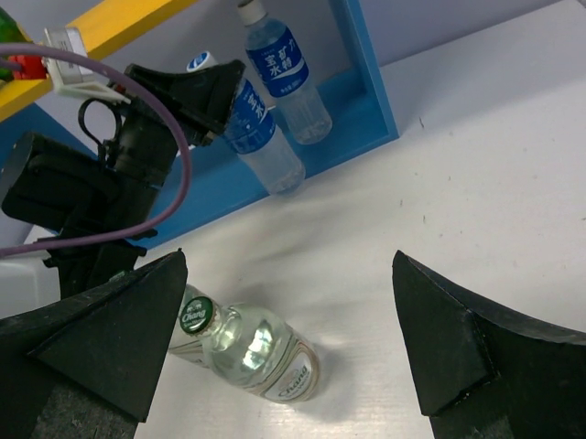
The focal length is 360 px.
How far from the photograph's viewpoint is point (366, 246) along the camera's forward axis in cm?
42.1

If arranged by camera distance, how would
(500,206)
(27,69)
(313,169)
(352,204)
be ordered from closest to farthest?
1. (27,69)
2. (500,206)
3. (352,204)
4. (313,169)

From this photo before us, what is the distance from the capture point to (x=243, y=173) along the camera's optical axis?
1.916ft

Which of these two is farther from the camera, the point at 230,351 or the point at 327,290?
the point at 327,290

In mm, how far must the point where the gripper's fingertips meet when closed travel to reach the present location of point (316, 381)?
239

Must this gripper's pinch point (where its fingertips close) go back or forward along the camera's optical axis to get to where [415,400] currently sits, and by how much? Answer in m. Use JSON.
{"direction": "forward", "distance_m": 0.163}

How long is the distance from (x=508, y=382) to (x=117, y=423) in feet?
0.316

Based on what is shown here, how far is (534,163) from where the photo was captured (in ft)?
1.287

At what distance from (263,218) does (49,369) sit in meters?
0.448

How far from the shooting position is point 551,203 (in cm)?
36.0

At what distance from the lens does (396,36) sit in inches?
22.75

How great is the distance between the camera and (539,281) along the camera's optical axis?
0.325 meters

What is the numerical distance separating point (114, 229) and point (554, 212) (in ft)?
1.392

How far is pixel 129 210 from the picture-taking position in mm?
336

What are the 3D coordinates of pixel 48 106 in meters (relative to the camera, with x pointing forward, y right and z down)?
(0.698, -0.494, -0.219)

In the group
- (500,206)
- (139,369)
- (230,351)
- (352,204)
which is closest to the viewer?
(139,369)

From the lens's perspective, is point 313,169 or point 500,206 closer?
point 500,206

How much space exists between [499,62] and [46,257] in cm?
59.0

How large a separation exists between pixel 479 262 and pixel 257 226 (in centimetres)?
28.7

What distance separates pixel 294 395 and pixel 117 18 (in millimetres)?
427

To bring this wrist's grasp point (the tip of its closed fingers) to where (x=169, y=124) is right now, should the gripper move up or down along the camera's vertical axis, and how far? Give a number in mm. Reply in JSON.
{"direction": "up", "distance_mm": 100}

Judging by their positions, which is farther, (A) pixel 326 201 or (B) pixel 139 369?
(A) pixel 326 201

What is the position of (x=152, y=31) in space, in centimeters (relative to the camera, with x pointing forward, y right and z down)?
(58.6, -24.3, -30.6)

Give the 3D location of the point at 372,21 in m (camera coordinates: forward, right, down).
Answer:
(0.562, 0.112, -0.309)

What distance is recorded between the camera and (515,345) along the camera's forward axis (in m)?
0.063

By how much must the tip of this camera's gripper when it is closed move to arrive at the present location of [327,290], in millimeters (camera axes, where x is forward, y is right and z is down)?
(260, 36, 64)

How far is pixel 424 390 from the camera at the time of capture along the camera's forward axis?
4.34 inches
